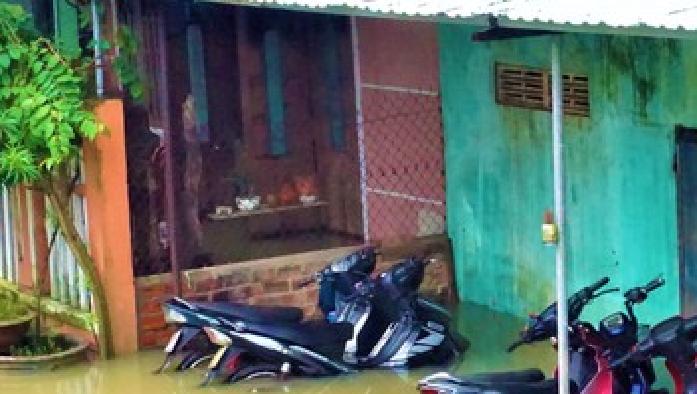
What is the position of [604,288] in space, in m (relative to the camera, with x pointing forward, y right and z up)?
(11.74, 1.57, -0.56)

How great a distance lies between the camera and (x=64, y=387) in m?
11.9

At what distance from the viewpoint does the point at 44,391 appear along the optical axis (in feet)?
38.9

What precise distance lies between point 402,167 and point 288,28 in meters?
1.25

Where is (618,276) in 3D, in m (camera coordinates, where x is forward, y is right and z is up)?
(11.79, 1.66, -0.49)

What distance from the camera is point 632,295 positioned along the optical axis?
10.0 metres

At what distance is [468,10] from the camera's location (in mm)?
8760

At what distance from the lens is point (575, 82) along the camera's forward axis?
12128mm

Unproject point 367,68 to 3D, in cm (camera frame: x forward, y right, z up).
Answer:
(1351, 13, 90)

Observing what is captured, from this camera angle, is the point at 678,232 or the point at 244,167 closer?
the point at 678,232

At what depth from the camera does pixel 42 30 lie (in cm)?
1296

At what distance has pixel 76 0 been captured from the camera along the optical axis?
12.2 meters

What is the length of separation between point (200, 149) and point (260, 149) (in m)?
0.43

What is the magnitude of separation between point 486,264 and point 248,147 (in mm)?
1866

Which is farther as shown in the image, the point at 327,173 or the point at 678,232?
the point at 327,173

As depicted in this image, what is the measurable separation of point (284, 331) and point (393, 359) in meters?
0.73

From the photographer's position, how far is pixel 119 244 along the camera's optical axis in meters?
12.2

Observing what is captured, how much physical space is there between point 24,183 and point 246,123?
1845 mm

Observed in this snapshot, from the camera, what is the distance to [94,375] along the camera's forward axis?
12.1 meters

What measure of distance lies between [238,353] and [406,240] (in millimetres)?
2010
